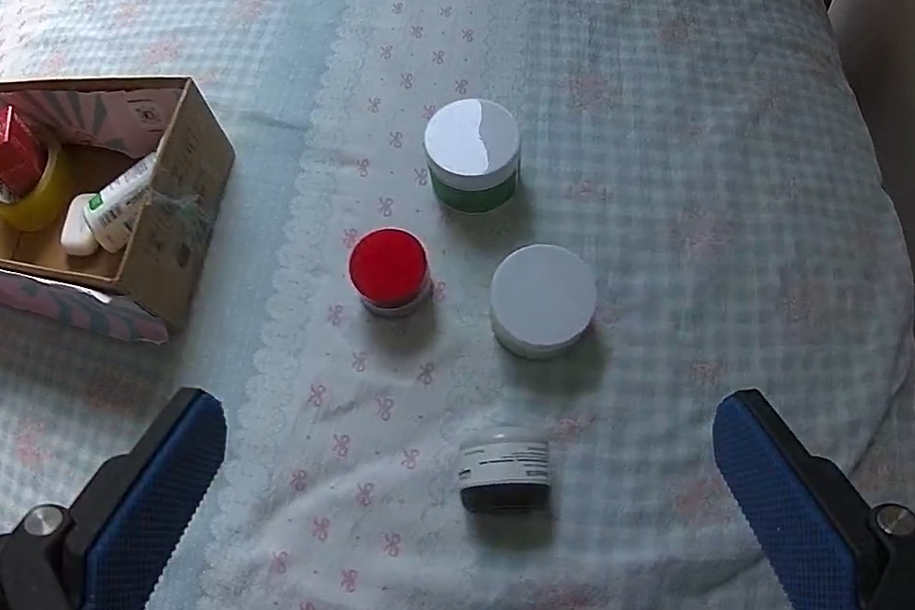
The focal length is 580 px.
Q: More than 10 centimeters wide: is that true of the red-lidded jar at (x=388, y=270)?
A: No
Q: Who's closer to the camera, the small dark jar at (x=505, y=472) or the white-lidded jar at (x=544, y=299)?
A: The small dark jar
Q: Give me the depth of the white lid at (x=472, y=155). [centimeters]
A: ~39.7 centimeters
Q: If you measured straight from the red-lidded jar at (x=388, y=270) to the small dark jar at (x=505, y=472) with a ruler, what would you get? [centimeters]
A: ~15.2 centimeters
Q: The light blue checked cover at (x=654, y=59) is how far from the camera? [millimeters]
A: ~490 millimeters
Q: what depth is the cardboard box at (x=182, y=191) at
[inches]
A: ~15.2 inches
